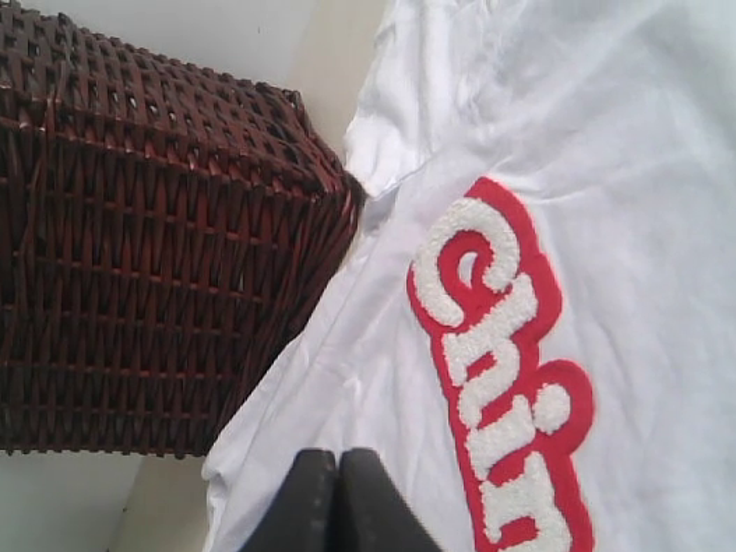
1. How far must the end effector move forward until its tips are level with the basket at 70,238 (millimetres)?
326 mm.
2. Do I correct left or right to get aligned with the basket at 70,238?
It's left for the basket at 70,238.
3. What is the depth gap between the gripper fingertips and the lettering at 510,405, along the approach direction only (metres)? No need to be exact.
0.17 m forward.
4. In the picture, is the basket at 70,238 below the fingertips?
No.
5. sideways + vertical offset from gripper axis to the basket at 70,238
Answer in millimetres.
It's 163 mm left and 35 mm down in the gripper's frame.
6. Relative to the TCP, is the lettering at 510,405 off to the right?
Yes
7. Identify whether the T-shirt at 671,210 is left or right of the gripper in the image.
Easy: right.
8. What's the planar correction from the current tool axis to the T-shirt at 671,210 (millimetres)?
You'd move 120 mm right and 22 mm up.
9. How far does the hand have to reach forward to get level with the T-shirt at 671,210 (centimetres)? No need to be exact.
14 cm.
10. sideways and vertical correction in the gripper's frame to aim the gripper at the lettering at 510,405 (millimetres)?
Go 78 mm right and 71 mm down.
